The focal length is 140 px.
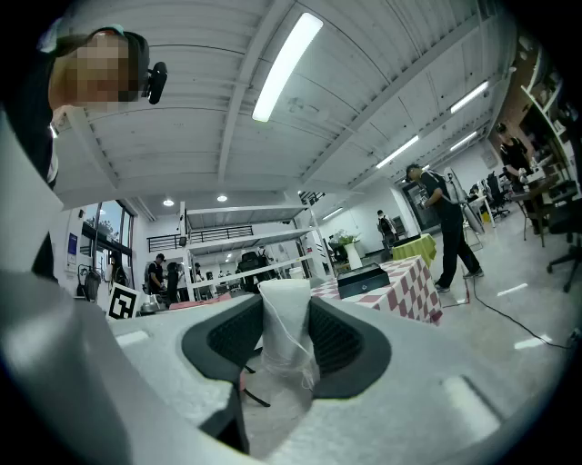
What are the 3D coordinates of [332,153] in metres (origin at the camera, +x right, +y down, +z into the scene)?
(0.876, -1.517, 2.449)

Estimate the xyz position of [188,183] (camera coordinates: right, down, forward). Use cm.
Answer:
(-184.5, -84.9, 216.4)

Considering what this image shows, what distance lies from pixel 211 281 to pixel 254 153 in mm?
2127

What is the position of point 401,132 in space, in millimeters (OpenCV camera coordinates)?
(2646, -2278, 2256)

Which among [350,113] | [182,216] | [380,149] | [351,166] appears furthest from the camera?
[351,166]

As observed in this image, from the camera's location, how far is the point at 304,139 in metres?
2.19

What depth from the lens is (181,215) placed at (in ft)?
4.52

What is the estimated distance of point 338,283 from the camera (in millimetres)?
703

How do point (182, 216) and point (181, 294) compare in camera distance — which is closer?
point (182, 216)

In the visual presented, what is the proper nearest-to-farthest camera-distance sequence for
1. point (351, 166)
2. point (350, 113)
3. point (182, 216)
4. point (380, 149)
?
point (182, 216), point (350, 113), point (380, 149), point (351, 166)

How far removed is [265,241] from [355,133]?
2.41 meters

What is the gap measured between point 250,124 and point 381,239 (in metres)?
5.13

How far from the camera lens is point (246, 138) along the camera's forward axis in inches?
73.65

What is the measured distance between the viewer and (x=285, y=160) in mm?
2612

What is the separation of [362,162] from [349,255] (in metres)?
3.38

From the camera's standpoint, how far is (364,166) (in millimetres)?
3518

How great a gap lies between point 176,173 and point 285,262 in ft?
7.97

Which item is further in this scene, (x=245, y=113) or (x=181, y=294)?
(x=181, y=294)

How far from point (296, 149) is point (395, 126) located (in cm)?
227.7

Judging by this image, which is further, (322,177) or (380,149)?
(322,177)

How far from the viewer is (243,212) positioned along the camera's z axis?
1.97 m

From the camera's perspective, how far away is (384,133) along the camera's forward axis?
2.27 meters

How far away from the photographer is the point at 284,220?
113.70 inches
